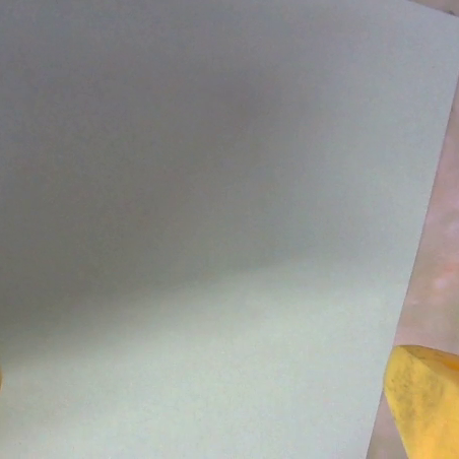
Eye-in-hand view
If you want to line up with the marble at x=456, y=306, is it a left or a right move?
right
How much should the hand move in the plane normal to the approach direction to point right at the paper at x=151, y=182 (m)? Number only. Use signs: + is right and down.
[-0.01, -0.03]
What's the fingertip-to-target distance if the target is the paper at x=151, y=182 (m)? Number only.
0.04
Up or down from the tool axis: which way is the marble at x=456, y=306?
down
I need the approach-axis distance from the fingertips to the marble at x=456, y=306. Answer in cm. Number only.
5
